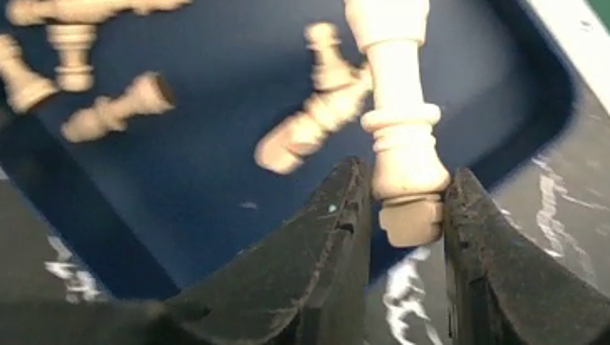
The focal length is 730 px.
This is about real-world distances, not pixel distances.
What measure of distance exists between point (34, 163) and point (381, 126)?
7.47 inches

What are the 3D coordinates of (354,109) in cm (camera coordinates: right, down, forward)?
(2.1, -2.6, 30.3)

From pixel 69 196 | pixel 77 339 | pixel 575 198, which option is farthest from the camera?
pixel 575 198

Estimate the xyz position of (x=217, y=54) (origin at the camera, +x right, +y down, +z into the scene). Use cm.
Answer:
(-3.6, -5.0, 31.2)

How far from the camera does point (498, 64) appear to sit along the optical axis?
1.008ft

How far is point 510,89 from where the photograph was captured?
309 mm

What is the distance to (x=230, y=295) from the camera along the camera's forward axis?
0.083 m

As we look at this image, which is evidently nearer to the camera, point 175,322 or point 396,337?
point 175,322

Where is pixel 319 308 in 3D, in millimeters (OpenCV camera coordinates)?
(2, 14, 75)

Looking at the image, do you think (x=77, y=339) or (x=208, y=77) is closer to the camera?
(x=77, y=339)

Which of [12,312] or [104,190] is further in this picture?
[104,190]

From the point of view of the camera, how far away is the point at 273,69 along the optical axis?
0.312 m

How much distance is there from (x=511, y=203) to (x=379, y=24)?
0.202 metres

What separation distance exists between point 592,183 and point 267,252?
25.8 centimetres

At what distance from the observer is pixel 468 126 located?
1.027 feet

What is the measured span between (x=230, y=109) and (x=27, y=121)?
80mm

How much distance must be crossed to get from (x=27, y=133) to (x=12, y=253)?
61mm

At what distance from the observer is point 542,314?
0.072m

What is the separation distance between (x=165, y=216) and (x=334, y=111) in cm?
8.7

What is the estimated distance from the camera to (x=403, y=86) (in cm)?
14.1

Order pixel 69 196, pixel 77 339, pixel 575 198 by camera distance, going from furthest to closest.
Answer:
pixel 575 198
pixel 69 196
pixel 77 339

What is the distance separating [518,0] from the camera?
0.253m

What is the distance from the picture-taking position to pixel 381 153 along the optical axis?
14.2cm
